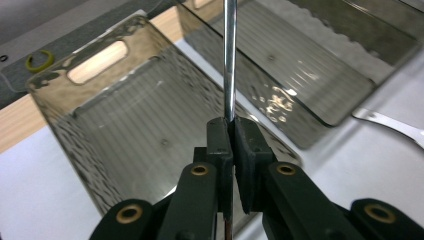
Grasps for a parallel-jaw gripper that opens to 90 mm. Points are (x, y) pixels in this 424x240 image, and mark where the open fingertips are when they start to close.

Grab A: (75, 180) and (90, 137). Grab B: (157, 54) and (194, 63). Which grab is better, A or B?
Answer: A

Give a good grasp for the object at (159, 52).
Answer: [[158, 69], [191, 48]]

